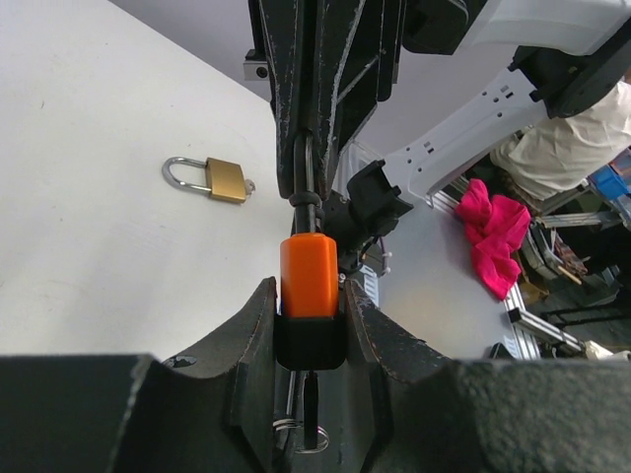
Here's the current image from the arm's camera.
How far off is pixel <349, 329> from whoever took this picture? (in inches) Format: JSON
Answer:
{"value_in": 4.4}
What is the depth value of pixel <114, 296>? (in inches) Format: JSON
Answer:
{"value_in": 15.1}
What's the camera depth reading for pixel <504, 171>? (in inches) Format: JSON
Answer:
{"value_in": 76.2}
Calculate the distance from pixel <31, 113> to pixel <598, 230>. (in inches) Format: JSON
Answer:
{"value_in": 137.3}
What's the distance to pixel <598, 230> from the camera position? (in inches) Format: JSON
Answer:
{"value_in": 114.4}
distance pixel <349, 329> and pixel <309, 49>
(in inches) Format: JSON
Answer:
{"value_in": 4.1}
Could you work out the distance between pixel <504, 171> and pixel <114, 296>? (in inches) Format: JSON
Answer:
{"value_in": 77.5}
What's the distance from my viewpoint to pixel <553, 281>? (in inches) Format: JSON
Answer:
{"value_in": 103.8}
